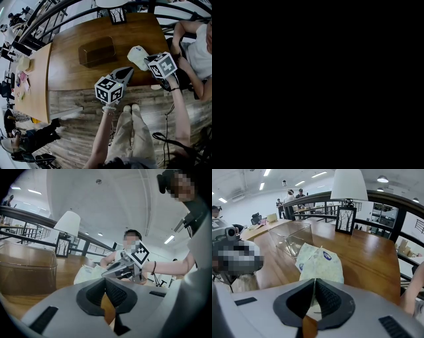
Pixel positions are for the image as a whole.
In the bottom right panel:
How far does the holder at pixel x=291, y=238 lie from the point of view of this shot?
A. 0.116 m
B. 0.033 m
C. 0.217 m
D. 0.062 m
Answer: C.
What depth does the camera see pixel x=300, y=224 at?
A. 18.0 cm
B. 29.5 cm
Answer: B.
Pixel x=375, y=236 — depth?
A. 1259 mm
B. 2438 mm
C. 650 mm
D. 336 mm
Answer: D.
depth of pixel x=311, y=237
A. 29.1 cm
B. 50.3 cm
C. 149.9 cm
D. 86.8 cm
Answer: A.
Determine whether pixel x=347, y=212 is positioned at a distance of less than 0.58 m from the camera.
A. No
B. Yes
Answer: B.
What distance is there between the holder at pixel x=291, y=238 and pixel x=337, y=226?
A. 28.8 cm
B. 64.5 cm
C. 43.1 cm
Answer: A.
